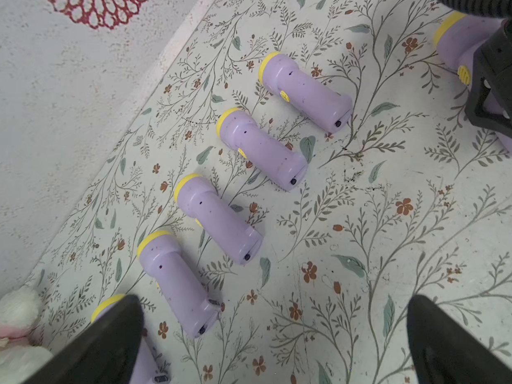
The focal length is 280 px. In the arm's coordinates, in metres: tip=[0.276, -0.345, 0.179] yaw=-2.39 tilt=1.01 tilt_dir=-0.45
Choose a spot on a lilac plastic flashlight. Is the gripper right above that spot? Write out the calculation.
Lilac plastic flashlight: at (321, 104)
Where the gripper would land: (380, 298)
Gap right in the picture ~ -0.027 m
Gap up in the picture ~ 0.169 m
Picture right, in the arm's axes = (cos(yaw), sin(yaw)) = (cos(-2.39), sin(-2.39)) = (-0.731, -0.683)
Picture up, in the arm's axes = (-sin(yaw), cos(yaw)) = (0.683, -0.731)
Move = gap right * picture right + gap up * picture up = -0.027 * (-0.731, -0.683) + 0.169 * (0.683, -0.731) = (0.135, -0.105) m
Goal = tip + move = (0.276, -0.345) + (0.135, -0.105) = (0.411, -0.450) m
Distance to move = sqrt(0.135**2 + (-0.105)**2) = 0.171 m
Lined up (within 0.02 m)? 0.171 >= 0.02, so no
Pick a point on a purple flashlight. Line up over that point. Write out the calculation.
Purple flashlight: at (233, 234)
Where the gripper would land: (380, 298)
Gap right in the picture ~ -0.134 m
Gap up in the picture ~ 0.056 m
Picture right, in the arm's axes = (cos(yaw), sin(yaw)) = (cos(-2.39), sin(-2.39)) = (-0.731, -0.683)
Picture up, in the arm's axes = (-sin(yaw), cos(yaw)) = (0.683, -0.731)
Move = gap right * picture right + gap up * picture up = -0.134 * (-0.731, -0.683) + 0.056 * (0.683, -0.731) = (0.136, 0.051) m
Goal = tip + move = (0.276, -0.345) + (0.136, 0.051) = (0.412, -0.294) m
Distance to move = sqrt(0.136**2 + 0.051**2) = 0.145 m
Lined up before the move (within 0.02 m)? 0.145 >= 0.02, so no
